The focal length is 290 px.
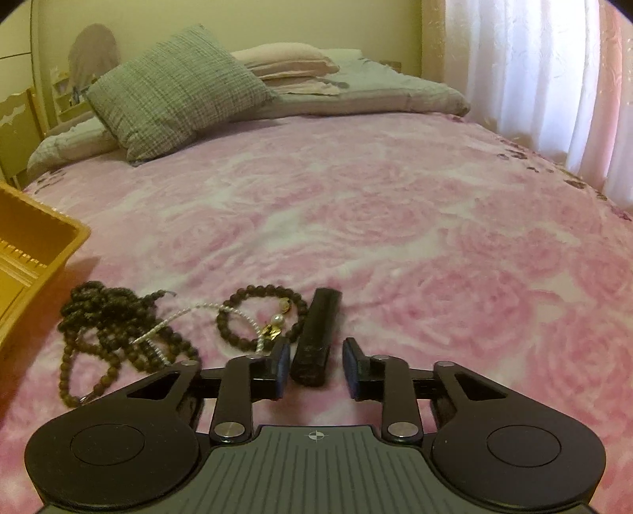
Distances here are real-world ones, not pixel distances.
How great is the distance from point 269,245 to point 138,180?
0.367m

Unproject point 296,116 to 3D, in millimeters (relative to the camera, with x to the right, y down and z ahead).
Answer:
(-54, -462, 783)

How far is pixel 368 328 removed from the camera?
18.8cm

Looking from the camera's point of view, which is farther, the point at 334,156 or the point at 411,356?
the point at 334,156

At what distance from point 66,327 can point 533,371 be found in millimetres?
342

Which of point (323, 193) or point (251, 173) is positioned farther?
point (251, 173)

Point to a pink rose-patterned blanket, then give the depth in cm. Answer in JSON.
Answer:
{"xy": [396, 222], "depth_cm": 30.3}

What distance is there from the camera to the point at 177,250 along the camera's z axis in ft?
0.901

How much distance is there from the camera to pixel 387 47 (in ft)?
5.300

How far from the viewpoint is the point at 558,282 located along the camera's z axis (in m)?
0.199

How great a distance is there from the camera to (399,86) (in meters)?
0.783

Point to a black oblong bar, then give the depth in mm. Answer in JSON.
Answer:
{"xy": [317, 328], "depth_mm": 172}

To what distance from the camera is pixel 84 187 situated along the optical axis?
475 millimetres

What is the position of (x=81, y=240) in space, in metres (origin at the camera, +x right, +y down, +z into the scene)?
(-0.247, -0.035, 0.238)

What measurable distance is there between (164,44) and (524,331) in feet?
3.092

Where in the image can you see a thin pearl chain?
[170, 318]

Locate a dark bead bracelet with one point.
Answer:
(253, 295)

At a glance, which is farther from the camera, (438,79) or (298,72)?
(438,79)

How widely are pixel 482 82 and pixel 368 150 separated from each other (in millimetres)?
1344

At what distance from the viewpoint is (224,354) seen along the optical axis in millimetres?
173

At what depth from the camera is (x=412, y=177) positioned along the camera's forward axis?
1.341 ft
